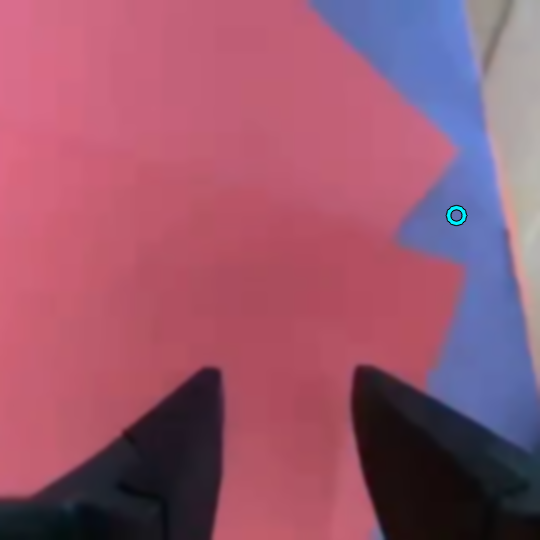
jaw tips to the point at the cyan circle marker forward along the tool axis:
1.4 inches
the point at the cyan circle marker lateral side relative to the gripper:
Right
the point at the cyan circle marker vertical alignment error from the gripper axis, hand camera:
1.2 inches up
